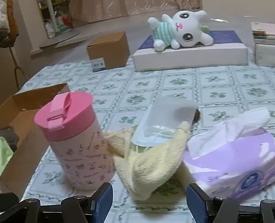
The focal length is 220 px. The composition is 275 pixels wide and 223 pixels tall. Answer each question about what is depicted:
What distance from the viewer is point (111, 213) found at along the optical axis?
0.936 feet

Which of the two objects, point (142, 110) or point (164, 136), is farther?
point (142, 110)

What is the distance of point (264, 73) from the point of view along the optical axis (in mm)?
536

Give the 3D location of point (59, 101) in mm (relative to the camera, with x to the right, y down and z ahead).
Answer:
(-107, -15, 288)

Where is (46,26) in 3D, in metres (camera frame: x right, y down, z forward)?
(-0.903, -0.868, 1.935)

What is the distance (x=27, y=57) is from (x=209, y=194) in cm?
201.9

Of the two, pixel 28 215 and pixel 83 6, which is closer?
pixel 28 215

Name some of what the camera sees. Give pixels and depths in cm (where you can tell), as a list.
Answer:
- clear plastic packet (167, 120)
- pink lidded tumbler (75, 137): 28.5 cm
- purple tissue pack (234, 161): 23.2 cm
- pale yellow towel (150, 163): 24.2 cm

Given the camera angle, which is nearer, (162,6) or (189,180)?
(189,180)

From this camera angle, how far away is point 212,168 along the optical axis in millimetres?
232

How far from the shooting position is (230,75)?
55.7cm

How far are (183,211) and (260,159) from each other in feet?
0.395

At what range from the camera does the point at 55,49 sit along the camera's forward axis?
1.729 m

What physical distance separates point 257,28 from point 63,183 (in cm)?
68.9

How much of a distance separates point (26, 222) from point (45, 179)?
33.9 cm

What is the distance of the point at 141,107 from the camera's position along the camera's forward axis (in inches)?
20.12

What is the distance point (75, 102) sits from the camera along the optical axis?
11.88 inches

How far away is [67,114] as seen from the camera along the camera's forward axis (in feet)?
0.913
